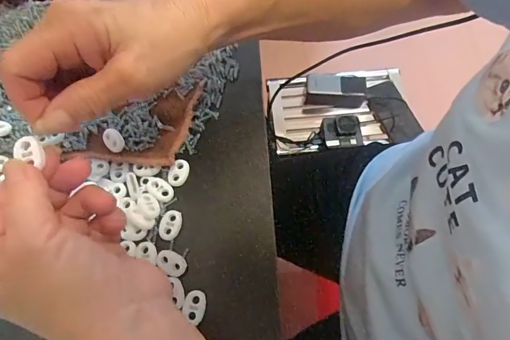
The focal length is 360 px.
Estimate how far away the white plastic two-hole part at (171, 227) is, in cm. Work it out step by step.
Edges: (170, 209), (170, 241)
True size ~ 2.4 cm
Size in pixels = 241 - 209 = 32 px
Depth = focal length * true size / size in pixels = 360 * 2.4 / 32 = 27.0 cm
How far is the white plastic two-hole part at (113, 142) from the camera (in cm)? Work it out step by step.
Edges: (113, 128), (113, 153)
True size ~ 2.0 cm
Size in pixels = 153 - 128 = 25 px
Depth = focal length * true size / size in pixels = 360 * 2.0 / 25 = 28.8 cm
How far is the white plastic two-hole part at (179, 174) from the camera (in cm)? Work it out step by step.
Edges: (178, 159), (178, 186)
True size ~ 2.2 cm
Size in pixels = 186 - 159 = 27 px
Depth = focal length * true size / size in pixels = 360 * 2.2 / 27 = 29.3 cm
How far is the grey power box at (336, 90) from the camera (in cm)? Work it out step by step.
Edges: (305, 89), (366, 92)
True size ~ 13.3 cm
Size in pixels = sqrt((366 - 305)**2 + (92 - 89)**2) = 61 px
Depth = focal length * true size / size in pixels = 360 * 13.3 / 61 = 78.5 cm
